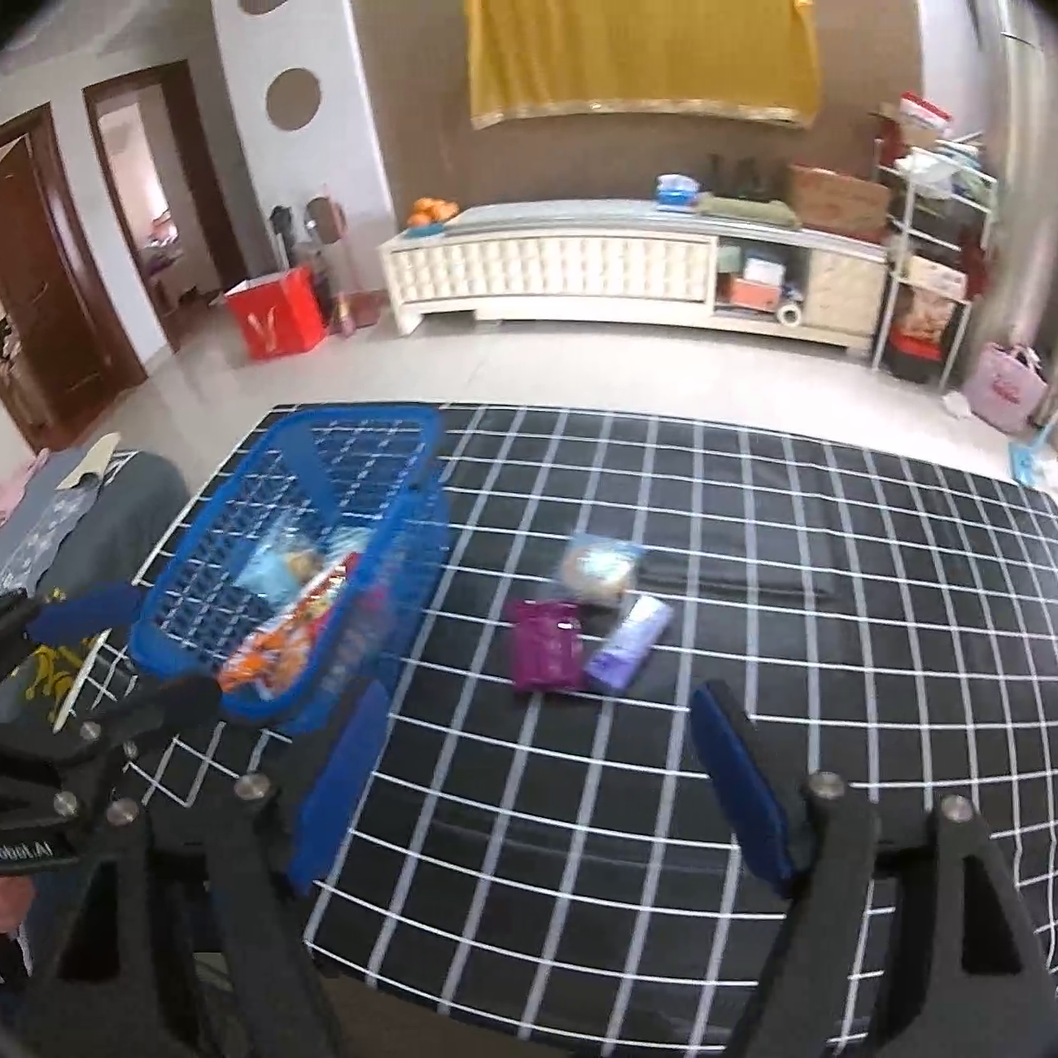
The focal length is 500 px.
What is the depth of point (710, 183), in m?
1.295
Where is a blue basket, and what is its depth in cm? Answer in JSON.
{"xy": [338, 442], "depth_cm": 40.6}
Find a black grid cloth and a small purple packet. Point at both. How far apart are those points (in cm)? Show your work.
Black grid cloth: at (542, 876), depth ≈ 26.1 cm
Small purple packet: at (542, 648), depth ≈ 35.8 cm
Gap in the image plane ≈ 13.0 cm
Depth gap = 35.8 - 26.1 = 9.7 cm
Straight-line distance = √(gap in the image plane² + depth gap²) = √(13.0² + 9.7²) = 16.2 cm
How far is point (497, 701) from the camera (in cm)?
34.3
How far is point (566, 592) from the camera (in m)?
0.380
